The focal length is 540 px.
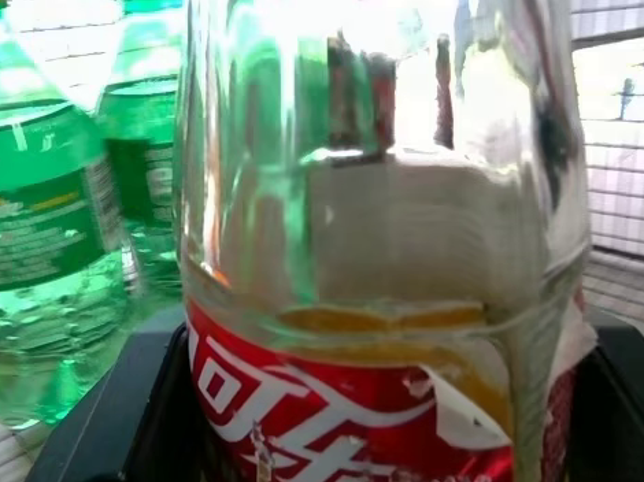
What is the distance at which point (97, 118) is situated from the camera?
195 mm

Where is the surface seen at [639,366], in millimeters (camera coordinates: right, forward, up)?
(40, 67, -16)

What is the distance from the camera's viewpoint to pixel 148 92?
0.189 m

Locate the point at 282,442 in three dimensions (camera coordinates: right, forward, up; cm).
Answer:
(-0.4, 5.9, -2.3)

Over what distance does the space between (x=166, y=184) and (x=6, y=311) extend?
6.6 cm

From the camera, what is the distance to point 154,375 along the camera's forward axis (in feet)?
0.222

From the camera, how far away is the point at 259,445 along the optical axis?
61mm

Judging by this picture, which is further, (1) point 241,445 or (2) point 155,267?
(2) point 155,267

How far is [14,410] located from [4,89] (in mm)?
107

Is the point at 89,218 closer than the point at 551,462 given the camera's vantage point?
No

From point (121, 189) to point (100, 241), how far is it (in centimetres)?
3.0

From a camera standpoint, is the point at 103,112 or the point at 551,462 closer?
the point at 551,462

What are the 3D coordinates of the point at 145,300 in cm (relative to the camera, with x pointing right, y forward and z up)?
(-6.9, 21.1, -2.3)

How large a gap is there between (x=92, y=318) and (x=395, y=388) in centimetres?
15.2

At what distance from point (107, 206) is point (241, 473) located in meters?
0.137

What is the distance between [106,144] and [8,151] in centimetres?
4.1

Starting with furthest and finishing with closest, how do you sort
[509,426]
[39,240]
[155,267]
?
[155,267]
[39,240]
[509,426]

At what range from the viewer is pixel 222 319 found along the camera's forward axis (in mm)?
60

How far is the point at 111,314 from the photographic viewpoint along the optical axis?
7.42 inches

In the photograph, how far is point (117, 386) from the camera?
0.067 metres

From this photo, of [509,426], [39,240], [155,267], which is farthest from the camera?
[155,267]

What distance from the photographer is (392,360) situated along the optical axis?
0.055 m

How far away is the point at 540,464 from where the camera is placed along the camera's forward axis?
61mm
